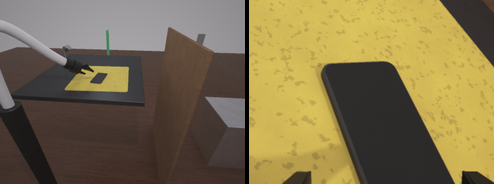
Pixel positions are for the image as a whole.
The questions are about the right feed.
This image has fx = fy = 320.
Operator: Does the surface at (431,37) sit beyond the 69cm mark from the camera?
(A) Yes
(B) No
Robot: (B) No
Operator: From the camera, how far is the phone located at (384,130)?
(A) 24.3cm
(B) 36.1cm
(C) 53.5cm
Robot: (A) 24.3cm
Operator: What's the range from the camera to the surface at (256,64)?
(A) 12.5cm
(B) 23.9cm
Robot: (B) 23.9cm
